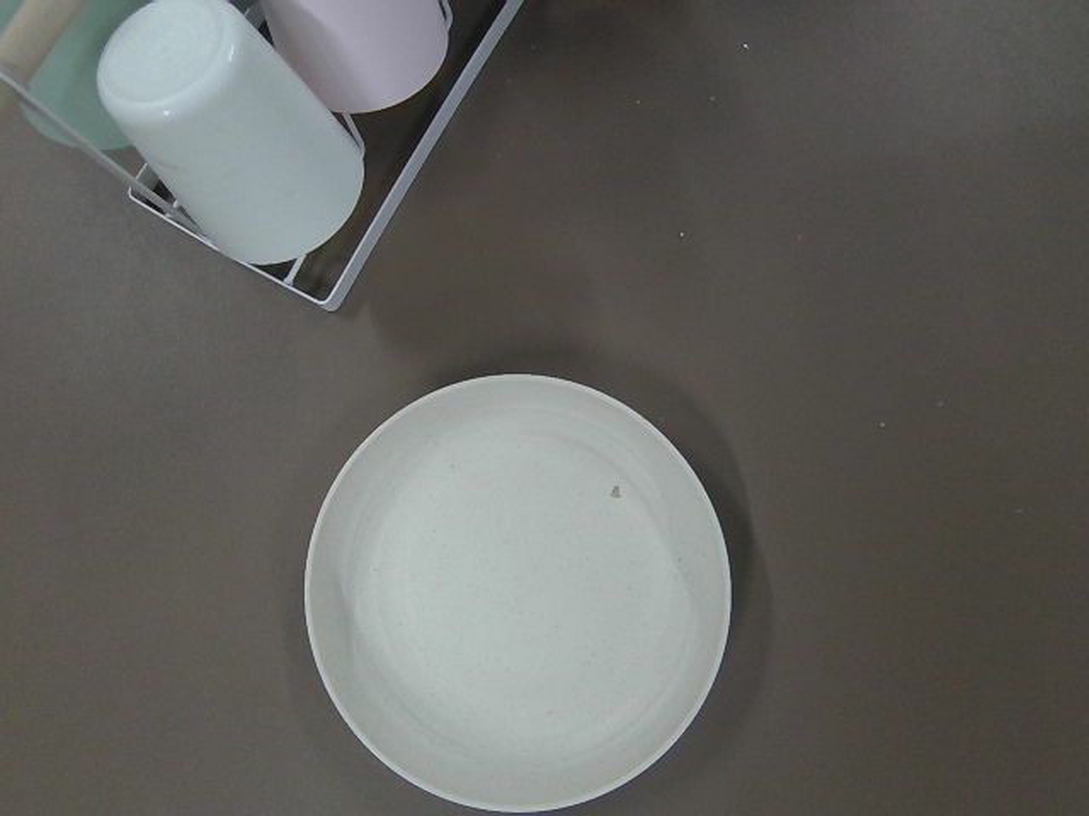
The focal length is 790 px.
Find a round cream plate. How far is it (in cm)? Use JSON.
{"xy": [519, 568], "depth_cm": 39.1}
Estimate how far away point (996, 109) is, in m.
0.406
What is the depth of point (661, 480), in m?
0.381
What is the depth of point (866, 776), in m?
0.366
